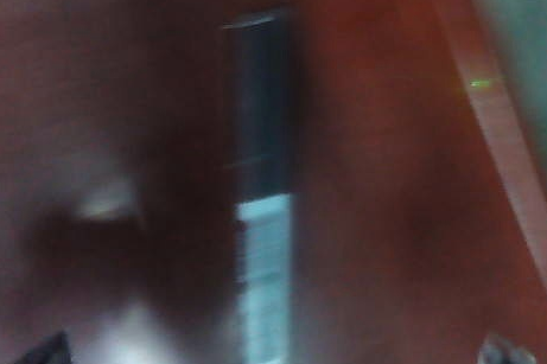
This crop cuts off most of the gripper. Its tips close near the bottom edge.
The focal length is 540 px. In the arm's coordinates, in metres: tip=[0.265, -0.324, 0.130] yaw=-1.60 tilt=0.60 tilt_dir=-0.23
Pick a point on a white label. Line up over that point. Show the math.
White label: at (261, 253)
Where the gripper would land: (265, 280)
Gap right in the image: about -0.002 m
Gap up in the image: about 0.009 m
Image right, in the arm's axes = (cos(yaw), sin(yaw)) = (cos(-1.60), sin(-1.60)) = (-0.029, -1.000)
Image up, in the arm's axes = (-sin(yaw), cos(yaw)) = (1.000, -0.029)
Move = gap right * image right + gap up * image up = -0.002 * (-0.029, -1.000) + 0.009 * (1.000, -0.029) = (0.009, 0.002) m
Goal = tip + move = (0.265, -0.324) + (0.009, 0.002) = (0.274, -0.322) m
Length of the move = sqrt(0.009^2 + 0.002^2) = 0.009 m
Lined up before moving (within 0.02 m)? 0.009 < 0.02, so yes
